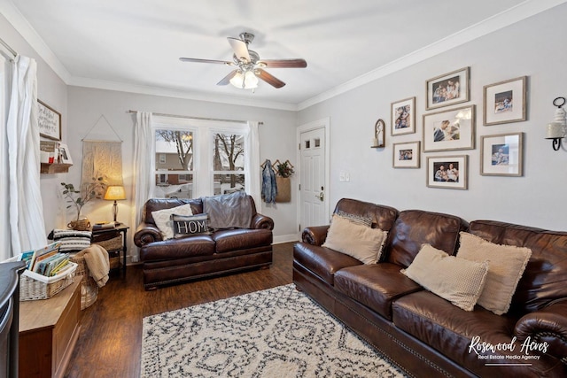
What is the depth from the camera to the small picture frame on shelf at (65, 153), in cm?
334.2
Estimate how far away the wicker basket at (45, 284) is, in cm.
179.5
